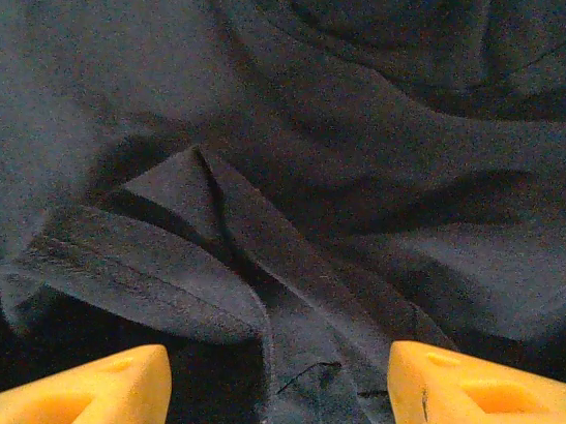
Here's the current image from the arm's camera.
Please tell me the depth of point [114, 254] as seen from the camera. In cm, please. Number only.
10.0

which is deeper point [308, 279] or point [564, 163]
point [564, 163]

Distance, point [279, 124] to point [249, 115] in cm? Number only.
1.4

